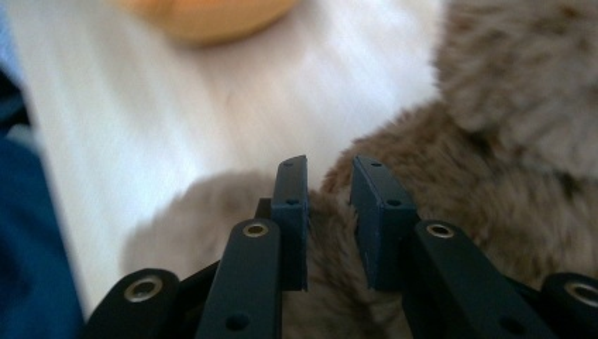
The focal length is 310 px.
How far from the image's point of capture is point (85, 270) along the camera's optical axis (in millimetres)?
181

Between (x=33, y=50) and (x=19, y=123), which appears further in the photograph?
(x=19, y=123)

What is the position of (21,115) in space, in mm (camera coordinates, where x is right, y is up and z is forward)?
(-272, 54, 299)

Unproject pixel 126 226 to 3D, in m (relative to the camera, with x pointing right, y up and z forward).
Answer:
(-0.105, -0.035, 0.187)

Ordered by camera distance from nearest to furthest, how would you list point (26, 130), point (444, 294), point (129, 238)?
point (444, 294) < point (129, 238) < point (26, 130)

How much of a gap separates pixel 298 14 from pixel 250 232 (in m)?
0.206

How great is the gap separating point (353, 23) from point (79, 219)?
9.02 inches

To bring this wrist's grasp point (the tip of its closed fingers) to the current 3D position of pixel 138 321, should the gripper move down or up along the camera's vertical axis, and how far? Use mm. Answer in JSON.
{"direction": "down", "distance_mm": 17}

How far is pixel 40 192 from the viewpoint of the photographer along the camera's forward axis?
23.2 cm

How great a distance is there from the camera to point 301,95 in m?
0.211

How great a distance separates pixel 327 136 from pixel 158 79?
128mm

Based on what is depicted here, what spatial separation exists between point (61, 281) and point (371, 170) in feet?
0.739

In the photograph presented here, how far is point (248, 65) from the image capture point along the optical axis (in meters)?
0.220

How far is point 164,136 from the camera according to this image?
20.4 centimetres

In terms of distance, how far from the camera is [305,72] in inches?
8.51

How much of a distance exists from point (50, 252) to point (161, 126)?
0.118m

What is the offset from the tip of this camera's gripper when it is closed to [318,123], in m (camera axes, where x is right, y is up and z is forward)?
(0.004, 0.039, 0.091)

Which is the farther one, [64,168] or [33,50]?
[33,50]

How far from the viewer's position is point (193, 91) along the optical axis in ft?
0.704

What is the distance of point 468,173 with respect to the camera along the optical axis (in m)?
0.117

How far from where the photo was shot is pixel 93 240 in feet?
0.607

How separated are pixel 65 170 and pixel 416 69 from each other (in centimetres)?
24.6

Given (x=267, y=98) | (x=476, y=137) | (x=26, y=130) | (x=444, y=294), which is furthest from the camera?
(x=26, y=130)

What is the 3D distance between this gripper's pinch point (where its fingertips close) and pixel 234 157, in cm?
10.1

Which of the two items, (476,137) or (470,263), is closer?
(470,263)

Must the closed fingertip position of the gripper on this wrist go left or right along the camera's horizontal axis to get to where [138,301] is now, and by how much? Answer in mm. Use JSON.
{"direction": "left", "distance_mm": 38}

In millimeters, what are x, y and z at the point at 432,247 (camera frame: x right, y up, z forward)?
(29, -17, 65)
